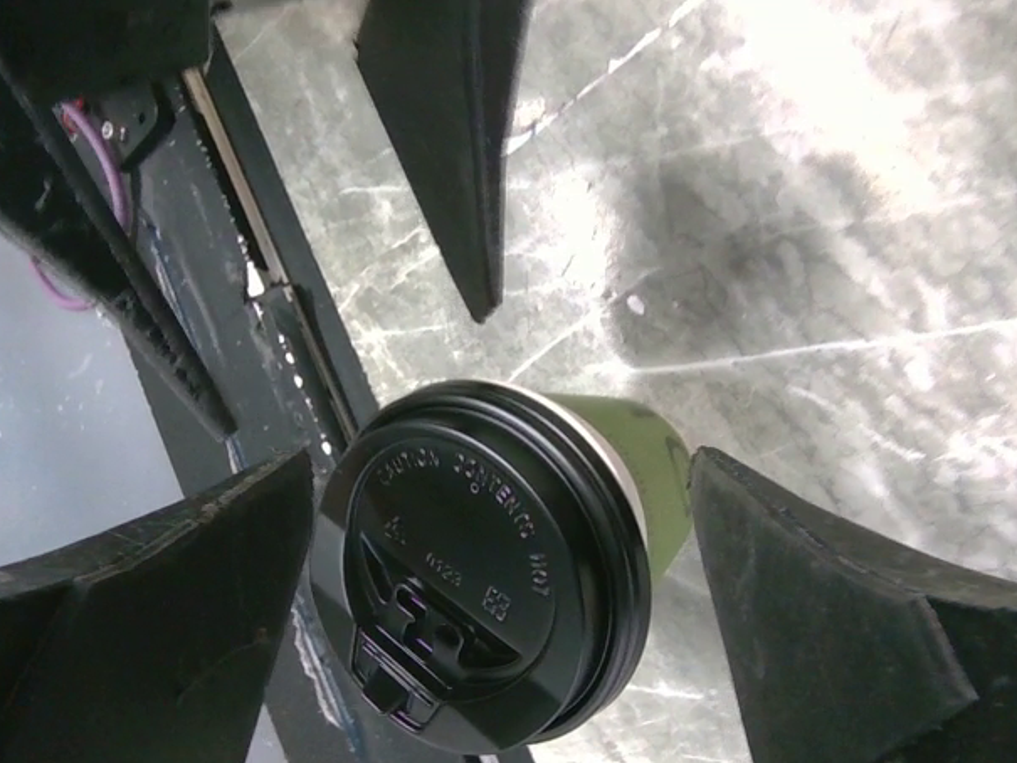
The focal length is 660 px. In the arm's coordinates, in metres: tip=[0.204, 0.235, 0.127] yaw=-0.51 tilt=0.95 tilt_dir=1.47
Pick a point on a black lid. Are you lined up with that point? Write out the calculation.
Black lid: at (496, 560)
Where the gripper would land, going straight down: (501, 461)
Error right in the image ≈ 0.002 m
Error up in the image ≈ -0.022 m
Image right, in the arm's axes = (cos(yaw), sin(yaw)) = (cos(-0.51), sin(-0.51)) = (0.873, -0.488)
Image up, in the arm's axes = (-sin(yaw), cos(yaw)) = (0.488, 0.873)
Move = error right × image right + error up × image up = 0.002 × (0.873, -0.488) + (-0.022) × (0.488, 0.873) = (-0.009, -0.020) m
Target = tip + move = (0.204, 0.235) + (-0.009, -0.020) = (0.195, 0.215) m
Length of the move = √((-0.009)² + (-0.020)²) = 0.022 m
Lined up (within 0.02 m)? 0.022 ≥ 0.02, so no
